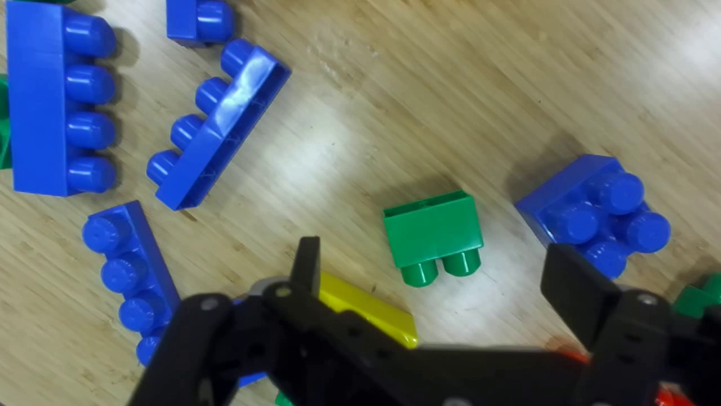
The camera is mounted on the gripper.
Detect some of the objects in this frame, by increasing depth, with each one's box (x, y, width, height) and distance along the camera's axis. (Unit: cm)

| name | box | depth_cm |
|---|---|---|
| blue toy block | [515, 155, 155, 124] | 27.1 |
| blue toy block | [146, 39, 144, 171] | 28.0 |
| blue toy block | [6, 1, 109, 195] | 28.3 |
| green toy block | [384, 190, 99, 97] | 28.8 |
| blue toy block | [82, 201, 98, 165] | 30.8 |

